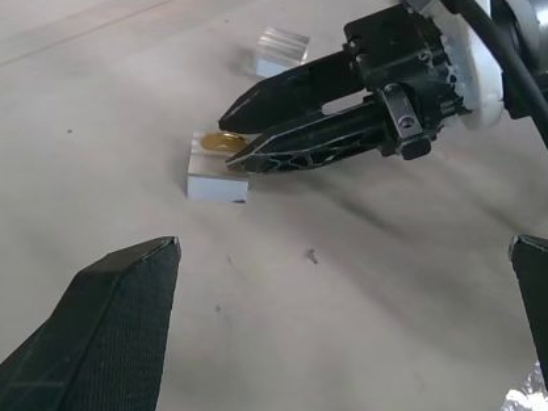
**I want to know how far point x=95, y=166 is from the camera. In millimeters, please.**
Roughly 256mm from the viewpoint.

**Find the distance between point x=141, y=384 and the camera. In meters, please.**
Looks like 0.079m.

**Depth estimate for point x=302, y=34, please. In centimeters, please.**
It's 35.5cm away.

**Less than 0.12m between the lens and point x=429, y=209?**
No.

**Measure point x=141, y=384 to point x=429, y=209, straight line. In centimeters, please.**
Around 21.3cm.

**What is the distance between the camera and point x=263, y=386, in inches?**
I'd estimate 7.6in.

